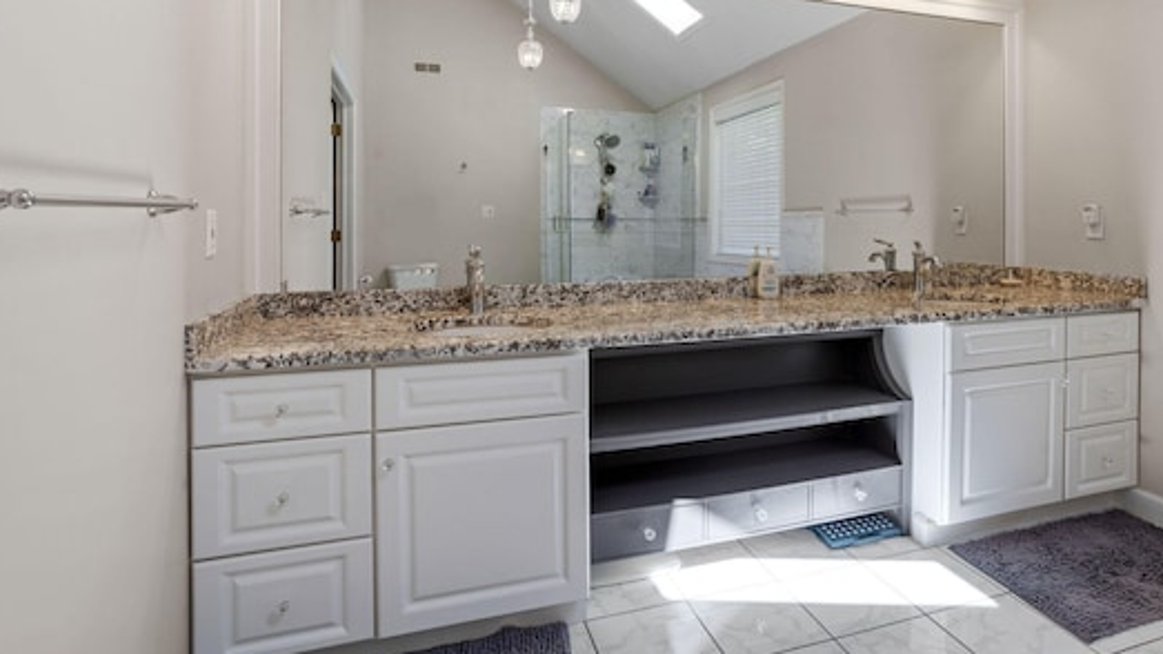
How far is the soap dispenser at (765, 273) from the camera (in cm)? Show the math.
Edge pixels: (766, 247), (766, 298)
Actual size ≈ 19.4 cm
Size in pixels = 298 - 247 = 51 px
Focal length ≈ 680 px
Distance from the camera = focal length * actual size / size in pixels = 680 * 19.4 / 51 = 258.7 cm
